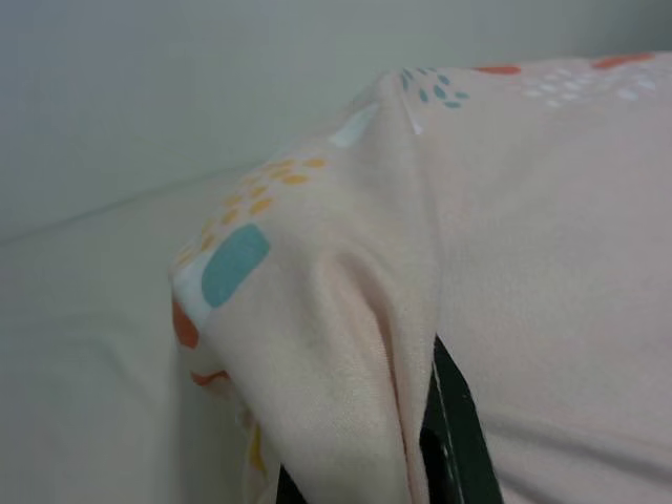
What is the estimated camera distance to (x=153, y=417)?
0.510 m

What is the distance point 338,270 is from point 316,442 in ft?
0.100

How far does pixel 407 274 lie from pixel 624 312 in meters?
0.072

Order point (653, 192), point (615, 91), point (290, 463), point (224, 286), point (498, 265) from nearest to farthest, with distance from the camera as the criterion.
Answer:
point (290, 463) → point (224, 286) → point (498, 265) → point (653, 192) → point (615, 91)

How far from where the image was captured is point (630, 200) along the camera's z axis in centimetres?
14.9

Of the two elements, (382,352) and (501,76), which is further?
(501,76)

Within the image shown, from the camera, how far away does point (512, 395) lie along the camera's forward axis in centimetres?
9.8

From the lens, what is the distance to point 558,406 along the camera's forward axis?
0.097 metres

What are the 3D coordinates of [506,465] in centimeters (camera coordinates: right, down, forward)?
(3.5, 4.5, 9.1)

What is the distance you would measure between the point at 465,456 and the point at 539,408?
0.041m

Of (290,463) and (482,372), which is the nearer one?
(290,463)

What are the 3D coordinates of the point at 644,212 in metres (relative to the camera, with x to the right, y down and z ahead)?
(0.100, -0.013, 0.142)

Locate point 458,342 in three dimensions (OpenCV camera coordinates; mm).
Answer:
(29, 22, 105)

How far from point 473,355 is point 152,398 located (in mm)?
523

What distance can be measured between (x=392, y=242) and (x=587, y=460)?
0.202ft

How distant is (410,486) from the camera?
64 mm

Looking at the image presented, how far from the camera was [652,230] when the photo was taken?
0.443 ft

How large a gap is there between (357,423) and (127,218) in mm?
899

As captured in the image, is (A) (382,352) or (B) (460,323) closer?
(A) (382,352)

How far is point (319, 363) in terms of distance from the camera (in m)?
0.070

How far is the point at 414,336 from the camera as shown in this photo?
0.241 feet

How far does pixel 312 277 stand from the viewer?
0.080 meters

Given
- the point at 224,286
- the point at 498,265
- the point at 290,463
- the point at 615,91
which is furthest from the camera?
the point at 615,91
